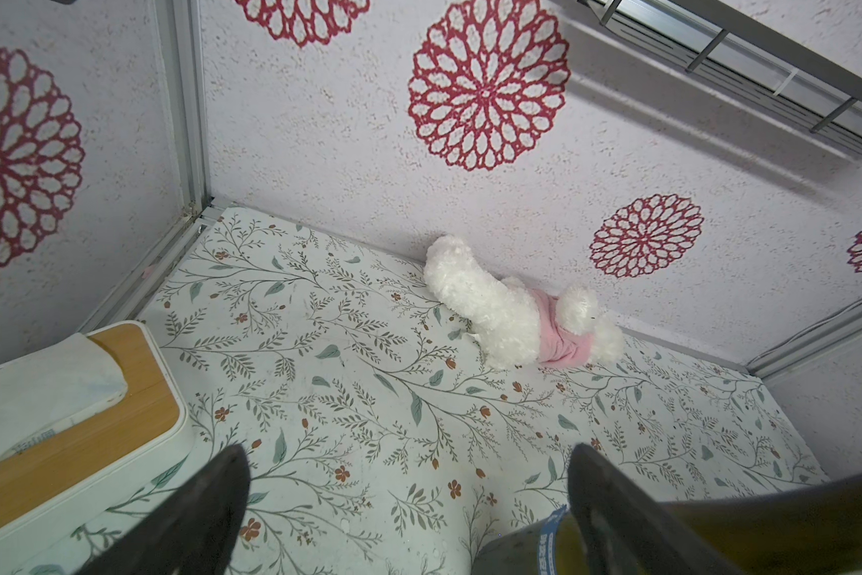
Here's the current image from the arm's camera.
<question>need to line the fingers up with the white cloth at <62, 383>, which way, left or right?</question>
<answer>My answer: left.</answer>
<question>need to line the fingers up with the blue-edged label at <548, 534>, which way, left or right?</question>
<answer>My answer: right.</answer>
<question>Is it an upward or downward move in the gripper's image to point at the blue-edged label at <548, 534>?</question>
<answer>Direction: down.</answer>
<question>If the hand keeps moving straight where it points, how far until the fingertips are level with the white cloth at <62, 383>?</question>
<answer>Estimated 5.3 inches.</answer>
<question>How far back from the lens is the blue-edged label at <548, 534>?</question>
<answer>Estimated at 9.7 inches.</answer>
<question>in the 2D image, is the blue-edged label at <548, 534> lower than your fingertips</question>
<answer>Yes.</answer>
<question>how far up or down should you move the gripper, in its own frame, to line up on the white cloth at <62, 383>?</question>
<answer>It's 4.1 inches down.</answer>
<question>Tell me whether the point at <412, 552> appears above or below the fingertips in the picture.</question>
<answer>The point at <412, 552> appears below the fingertips in the picture.</answer>
